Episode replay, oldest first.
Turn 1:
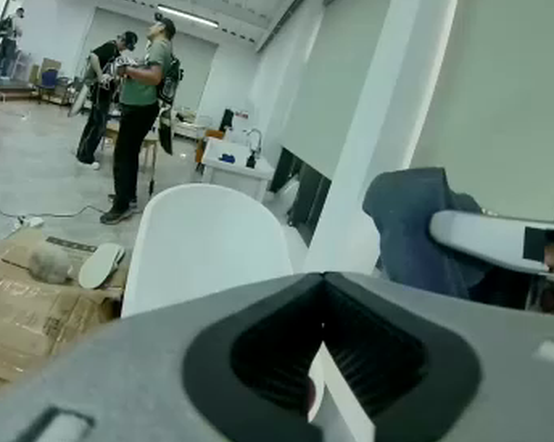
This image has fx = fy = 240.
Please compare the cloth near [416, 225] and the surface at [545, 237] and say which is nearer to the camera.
surface at [545, 237]
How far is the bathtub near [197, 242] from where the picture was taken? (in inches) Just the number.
57.3
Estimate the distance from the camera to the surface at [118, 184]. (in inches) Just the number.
81.5
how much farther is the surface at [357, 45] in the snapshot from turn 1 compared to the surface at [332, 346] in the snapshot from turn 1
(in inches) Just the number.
42.5
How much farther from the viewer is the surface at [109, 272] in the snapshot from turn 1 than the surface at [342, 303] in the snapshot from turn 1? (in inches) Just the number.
30.1
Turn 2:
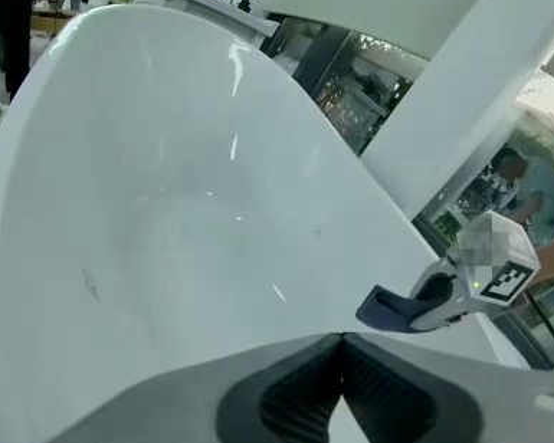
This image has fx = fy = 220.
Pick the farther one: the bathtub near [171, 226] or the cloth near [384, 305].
bathtub
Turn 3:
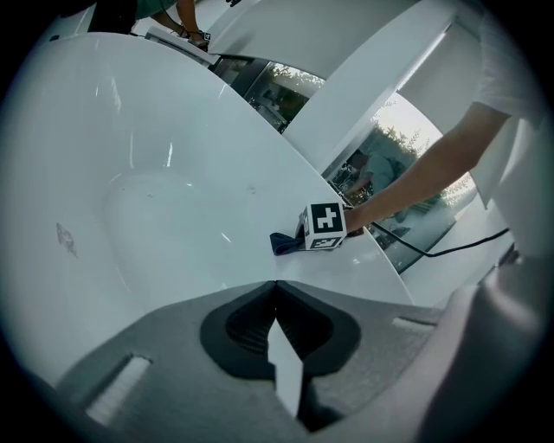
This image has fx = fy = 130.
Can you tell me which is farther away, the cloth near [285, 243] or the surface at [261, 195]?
surface at [261, 195]
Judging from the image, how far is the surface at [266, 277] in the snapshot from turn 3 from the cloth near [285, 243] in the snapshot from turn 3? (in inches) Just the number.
6.6
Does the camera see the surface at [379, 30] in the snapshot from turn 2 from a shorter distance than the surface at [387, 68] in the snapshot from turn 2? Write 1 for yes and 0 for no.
1
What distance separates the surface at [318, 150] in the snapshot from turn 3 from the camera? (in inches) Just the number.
17.8
